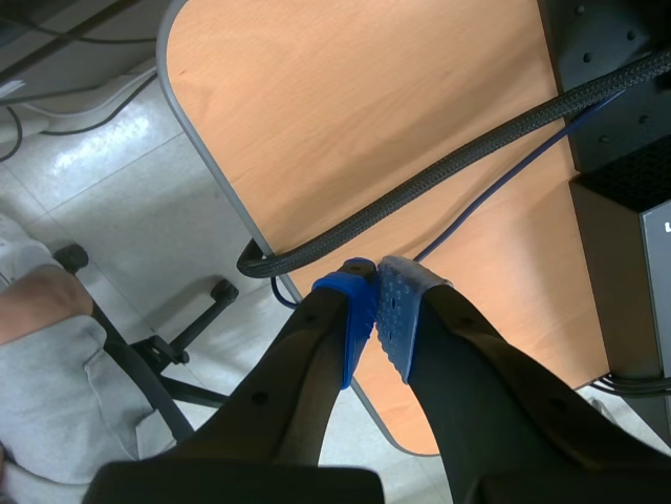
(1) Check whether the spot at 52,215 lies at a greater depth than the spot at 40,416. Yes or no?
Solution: Yes
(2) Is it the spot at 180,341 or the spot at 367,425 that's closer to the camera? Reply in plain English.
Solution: The spot at 180,341 is the nearer one.
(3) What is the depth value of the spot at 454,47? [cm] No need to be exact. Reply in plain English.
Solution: Close to 27 cm.
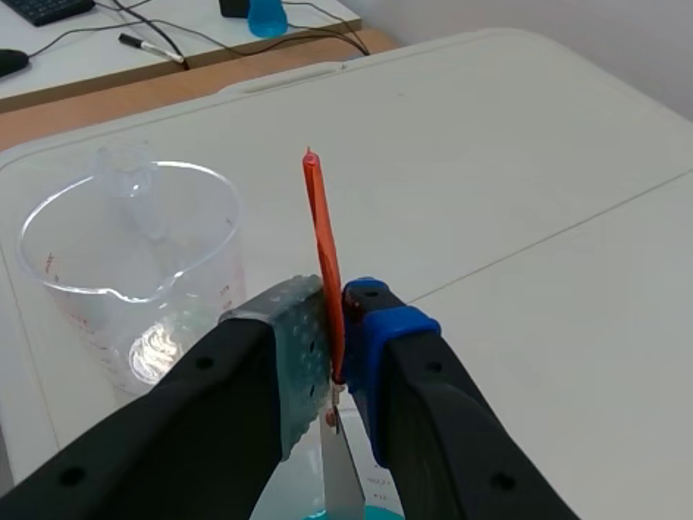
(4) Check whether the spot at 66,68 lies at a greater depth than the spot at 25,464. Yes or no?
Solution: Yes
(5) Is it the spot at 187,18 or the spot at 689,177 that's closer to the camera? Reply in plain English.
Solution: The spot at 689,177 is the nearer one.
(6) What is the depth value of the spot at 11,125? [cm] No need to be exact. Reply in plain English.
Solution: Close to 84 cm.
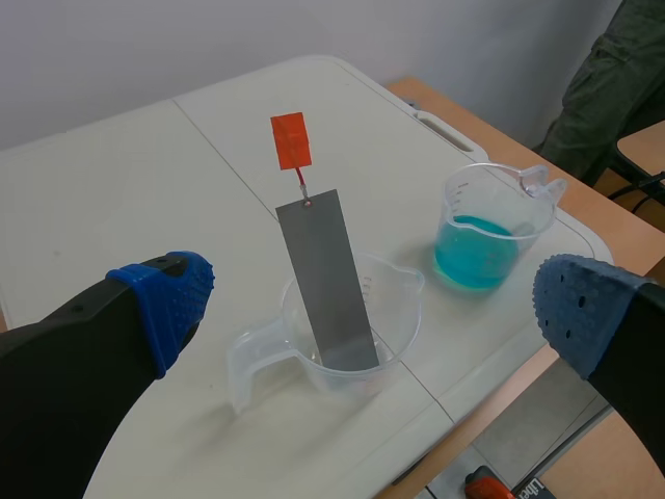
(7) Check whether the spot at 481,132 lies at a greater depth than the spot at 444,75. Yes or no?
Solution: No
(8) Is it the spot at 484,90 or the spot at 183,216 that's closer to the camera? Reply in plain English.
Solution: The spot at 183,216 is the nearer one.
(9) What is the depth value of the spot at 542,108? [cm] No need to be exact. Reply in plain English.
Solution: Close to 125 cm.
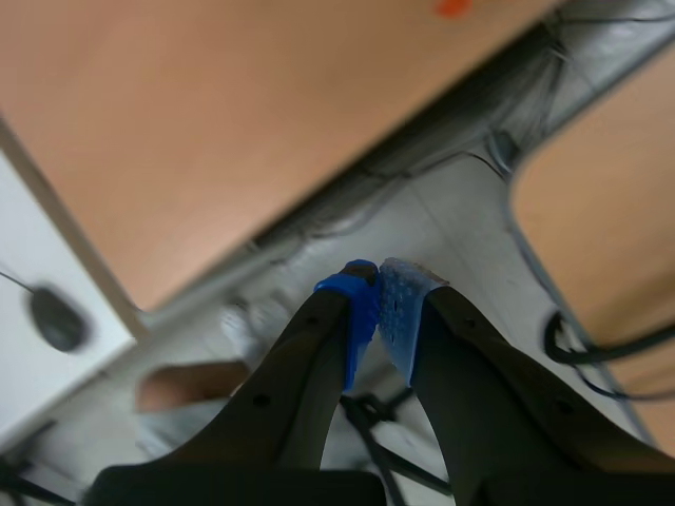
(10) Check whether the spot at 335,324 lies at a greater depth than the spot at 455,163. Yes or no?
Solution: No
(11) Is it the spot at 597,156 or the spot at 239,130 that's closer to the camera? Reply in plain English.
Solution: The spot at 597,156 is the nearer one.
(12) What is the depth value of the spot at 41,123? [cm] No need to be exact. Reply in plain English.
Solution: Close to 48 cm.
